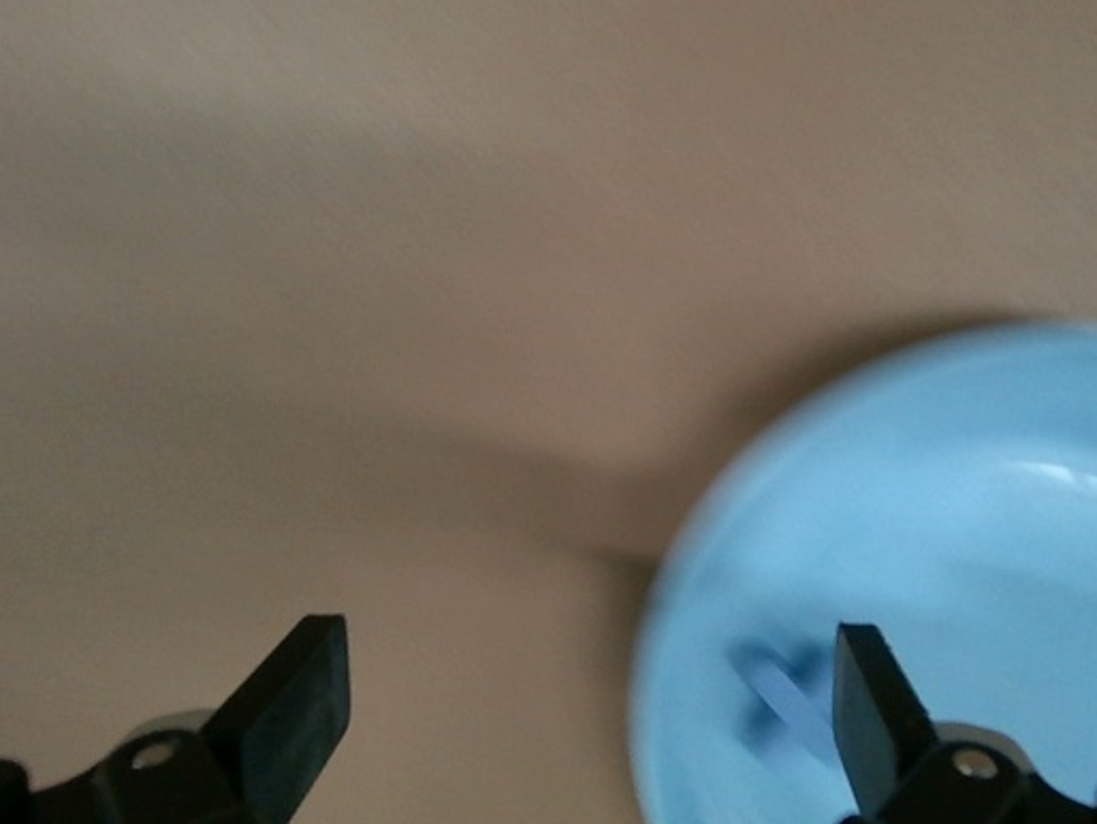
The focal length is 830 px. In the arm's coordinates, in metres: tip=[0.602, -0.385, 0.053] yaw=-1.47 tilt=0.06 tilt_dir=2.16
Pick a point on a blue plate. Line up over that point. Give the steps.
Blue plate: at (1068, 511)
Spot straight below the gripper: (618, 552)
Error right in the image ≈ 0.118 m
Error up in the image ≈ 0.012 m
Image right, in the arm's axes = (cos(yaw), sin(yaw)) = (cos(-1.47), sin(-1.47)) = (0.101, -0.995)
Image up, in the arm's axes = (-sin(yaw), cos(yaw)) = (0.995, 0.101)
Move = error right × image right + error up × image up = 0.118 × (0.101, -0.995) + 0.012 × (0.995, 0.101) = (0.024, -0.116) m
Goal = tip + move = (0.602, -0.385) + (0.024, -0.116) = (0.626, -0.501) m
Distance to move = √(0.024² + (-0.116)²) = 0.118 m
Lined up before moving (within 0.02 m)? 0.118 ≥ 0.02, so no
